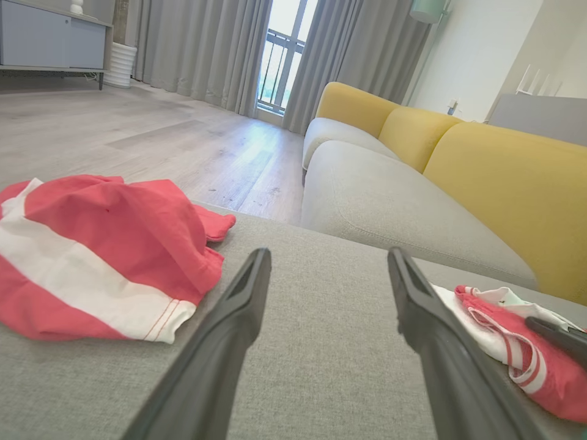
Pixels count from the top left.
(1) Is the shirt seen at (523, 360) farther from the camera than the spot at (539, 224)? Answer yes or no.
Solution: no
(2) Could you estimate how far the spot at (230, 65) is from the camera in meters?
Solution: 3.40 m
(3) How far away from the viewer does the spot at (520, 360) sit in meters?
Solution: 0.23 m
